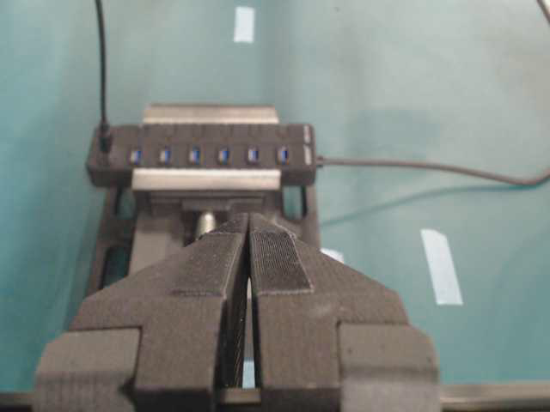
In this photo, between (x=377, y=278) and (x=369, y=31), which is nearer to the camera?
(x=377, y=278)

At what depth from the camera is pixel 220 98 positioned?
0.468 m

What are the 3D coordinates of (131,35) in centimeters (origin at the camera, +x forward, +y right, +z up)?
(51.5, -12.7, 15.8)

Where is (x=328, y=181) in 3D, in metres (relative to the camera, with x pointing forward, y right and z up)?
(0.418, 0.049, 0.016)

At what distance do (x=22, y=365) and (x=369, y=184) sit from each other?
268 mm

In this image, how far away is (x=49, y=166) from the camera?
16.57 inches

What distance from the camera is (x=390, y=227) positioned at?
0.395 metres

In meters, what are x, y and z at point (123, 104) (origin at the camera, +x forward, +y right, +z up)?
(0.461, -0.120, 0.083)

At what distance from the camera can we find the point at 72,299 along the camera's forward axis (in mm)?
357

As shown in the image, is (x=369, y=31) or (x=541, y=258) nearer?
(x=541, y=258)

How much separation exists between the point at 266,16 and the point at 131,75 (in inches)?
5.86

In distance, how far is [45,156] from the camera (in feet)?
1.399

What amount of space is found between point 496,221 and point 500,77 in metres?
0.162

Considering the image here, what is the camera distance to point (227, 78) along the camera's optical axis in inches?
19.01

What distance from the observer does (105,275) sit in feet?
1.196

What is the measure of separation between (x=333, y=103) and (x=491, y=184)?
0.471ft

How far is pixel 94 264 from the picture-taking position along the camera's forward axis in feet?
1.183

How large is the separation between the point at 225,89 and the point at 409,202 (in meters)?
0.185

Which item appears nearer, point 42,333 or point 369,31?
point 42,333

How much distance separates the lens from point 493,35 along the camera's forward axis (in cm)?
52.8

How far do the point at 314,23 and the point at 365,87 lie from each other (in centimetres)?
9.7
